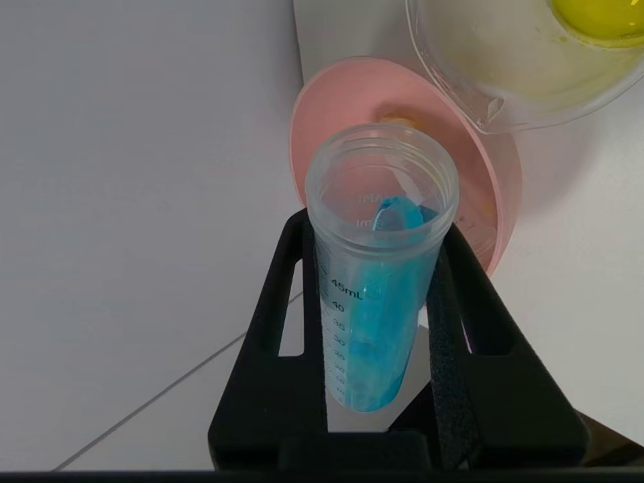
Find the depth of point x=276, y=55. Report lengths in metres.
~0.326m
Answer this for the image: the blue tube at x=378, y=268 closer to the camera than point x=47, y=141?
yes
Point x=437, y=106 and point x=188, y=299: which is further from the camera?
point x=188, y=299
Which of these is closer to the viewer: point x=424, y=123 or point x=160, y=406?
point x=424, y=123
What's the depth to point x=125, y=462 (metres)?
~0.350m
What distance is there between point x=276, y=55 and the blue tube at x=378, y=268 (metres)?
~0.274m
